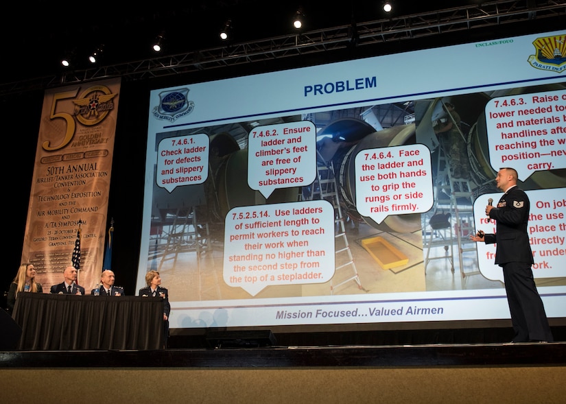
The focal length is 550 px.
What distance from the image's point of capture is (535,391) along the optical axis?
1608 mm

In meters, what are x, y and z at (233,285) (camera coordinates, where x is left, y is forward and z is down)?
(0.53, 5.83, 0.89)

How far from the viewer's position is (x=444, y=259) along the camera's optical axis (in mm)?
5262

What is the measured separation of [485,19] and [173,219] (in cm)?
418

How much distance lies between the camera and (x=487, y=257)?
517 cm

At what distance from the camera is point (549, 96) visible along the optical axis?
211 inches

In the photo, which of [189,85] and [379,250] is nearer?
[379,250]

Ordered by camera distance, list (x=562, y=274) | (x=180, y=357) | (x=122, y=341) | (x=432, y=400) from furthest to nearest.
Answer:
(x=562, y=274) → (x=122, y=341) → (x=180, y=357) → (x=432, y=400)

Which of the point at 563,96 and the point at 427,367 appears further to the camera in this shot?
the point at 563,96

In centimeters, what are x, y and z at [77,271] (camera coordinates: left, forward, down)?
(236, 629, 80)

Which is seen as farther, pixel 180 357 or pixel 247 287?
pixel 247 287

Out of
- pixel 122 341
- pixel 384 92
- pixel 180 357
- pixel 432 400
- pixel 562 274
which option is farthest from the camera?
pixel 384 92

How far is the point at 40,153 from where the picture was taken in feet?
23.6

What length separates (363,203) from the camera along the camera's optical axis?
562 centimetres

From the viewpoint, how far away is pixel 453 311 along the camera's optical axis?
201 inches

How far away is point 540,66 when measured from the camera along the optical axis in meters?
5.45

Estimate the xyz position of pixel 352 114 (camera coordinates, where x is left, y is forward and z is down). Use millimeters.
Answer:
(-746, 5898, -938)

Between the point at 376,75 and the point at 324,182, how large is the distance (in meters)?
1.31

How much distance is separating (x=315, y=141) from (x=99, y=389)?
4310 millimetres

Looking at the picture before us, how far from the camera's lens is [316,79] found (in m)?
6.16

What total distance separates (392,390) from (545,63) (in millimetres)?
4785

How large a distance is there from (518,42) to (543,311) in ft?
10.3

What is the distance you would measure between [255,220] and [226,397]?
4129 millimetres
